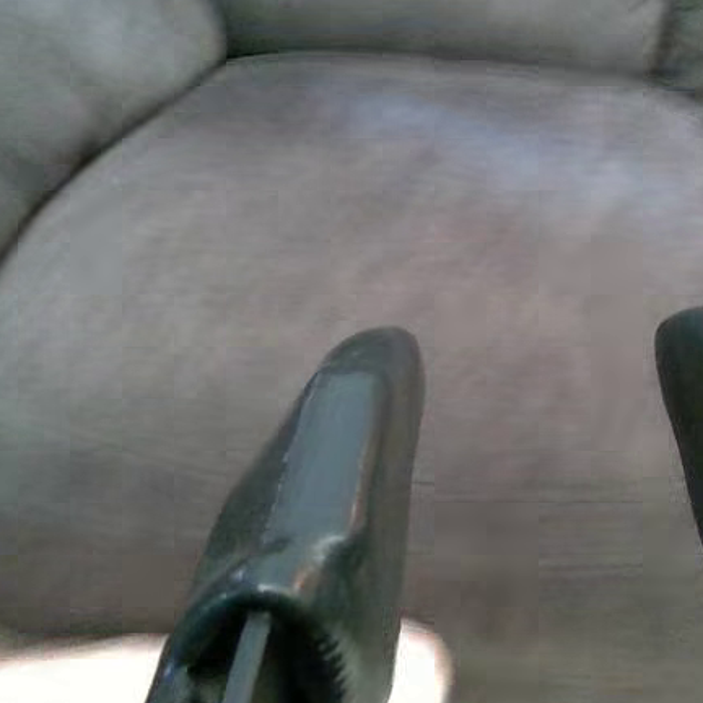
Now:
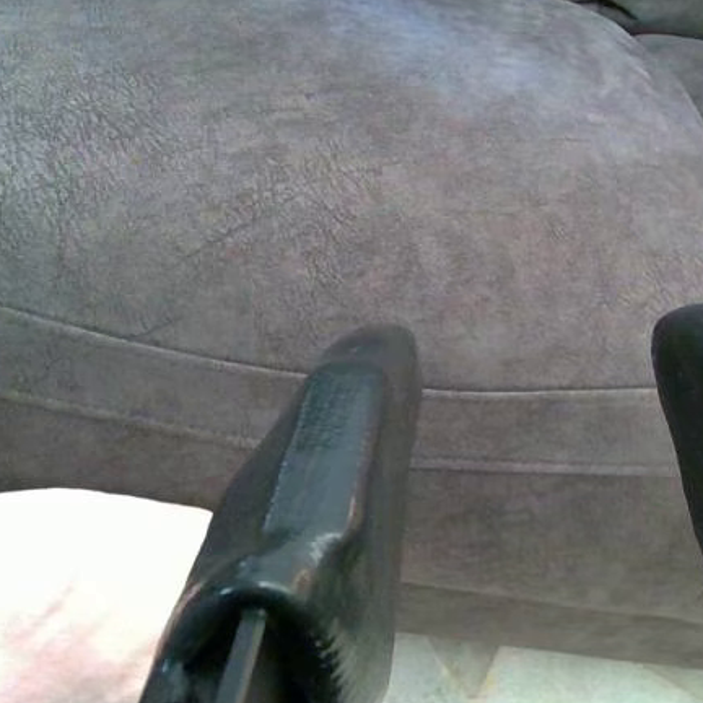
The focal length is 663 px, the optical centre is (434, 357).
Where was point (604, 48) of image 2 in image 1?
[683, 129]
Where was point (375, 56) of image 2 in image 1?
[494, 185]
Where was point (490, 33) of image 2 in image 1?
[584, 140]
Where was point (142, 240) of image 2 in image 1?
hidden
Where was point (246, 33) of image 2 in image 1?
[382, 183]
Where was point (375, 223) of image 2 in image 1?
[528, 343]
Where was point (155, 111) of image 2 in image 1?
[325, 269]
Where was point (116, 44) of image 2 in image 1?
[281, 213]
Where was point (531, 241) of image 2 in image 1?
hidden
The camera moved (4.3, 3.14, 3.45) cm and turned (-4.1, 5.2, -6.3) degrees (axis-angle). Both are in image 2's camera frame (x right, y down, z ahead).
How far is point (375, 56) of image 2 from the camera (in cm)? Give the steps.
In image 1: (494, 185)
Lens distortion: small
Corrected for the turn = (494, 185) rotated by (4.1, -5.2, 6.3) degrees = (456, 139)
Parallax in y = 139 − 56 = 83 px
Pixels from centre = 139 − 357 = -218 px
Depth = (focal length × move down − pixels from centre × move ahead) / parallax = (663 × 3.14 − (-218) × 3.45) / 83 = (2081.82 − (-752.1)) / 83 = 2833.92 / 83 = 34.1 cm
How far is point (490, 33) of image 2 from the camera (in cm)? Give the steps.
In image 1: (584, 140)
Lens distortion: small
Corrected for the turn = (584, 140) rotated by (4.1, -5.2, 6.3) degrees = (550, 105)
Parallax in y = 105 − 33 = 72 px
Pixels from centre = 105 − 357 = -252 px
Depth = (focal length × move down − pixels from centre × move ahead) / parallax = (663 × 3.14 − (-252) × 3.45) / 72 = (2081.82 − (-869.4)) / 72 = 2951.22 / 72 = 41.0 cm
